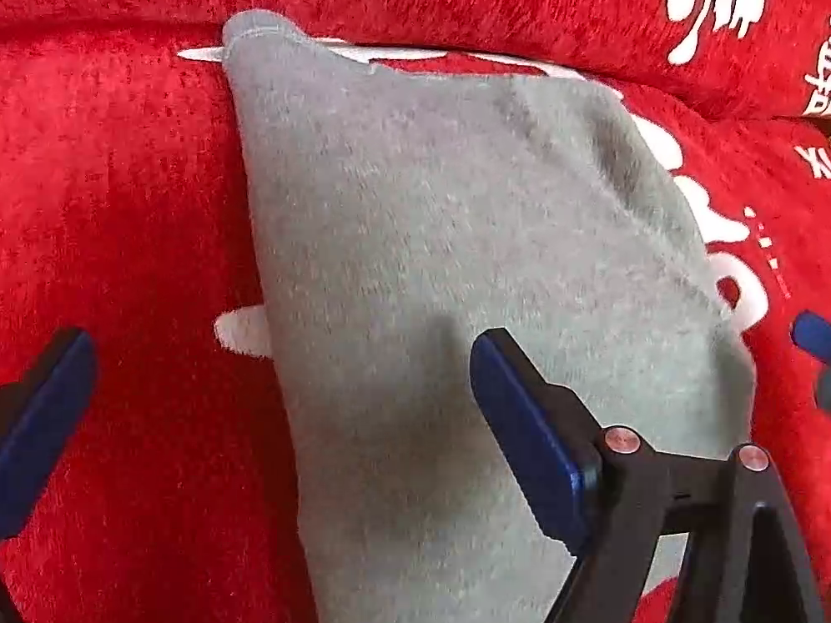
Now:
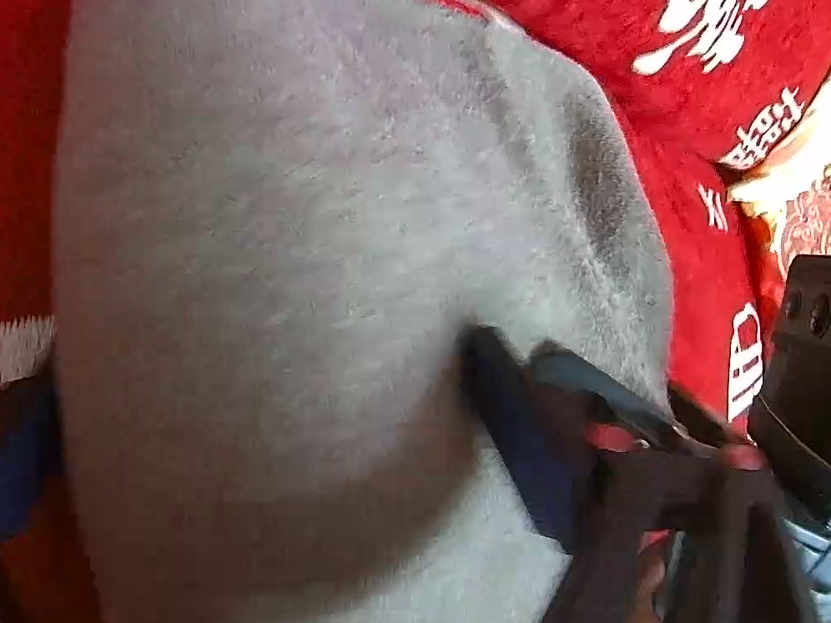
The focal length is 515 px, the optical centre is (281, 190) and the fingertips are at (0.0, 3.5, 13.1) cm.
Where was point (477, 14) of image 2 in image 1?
[530, 71]
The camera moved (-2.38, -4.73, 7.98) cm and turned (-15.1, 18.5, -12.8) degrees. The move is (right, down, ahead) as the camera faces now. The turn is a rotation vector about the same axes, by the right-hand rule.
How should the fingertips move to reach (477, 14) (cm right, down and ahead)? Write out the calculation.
Match in image 1: (530, 71)
Lens distortion: too large to triangulate
Estimated depth ≈ 28.8 cm
Right of the camera ≈ 12.1 cm
Down from the camera ≈ -10.8 cm
From the fingertips = (right, down, depth) - fingertips = (12.1, -10.8, 28.8) - (0.0, 3.5, 13.1) = (12.1, -14.3, 15.7) cm
Between the fingers? no
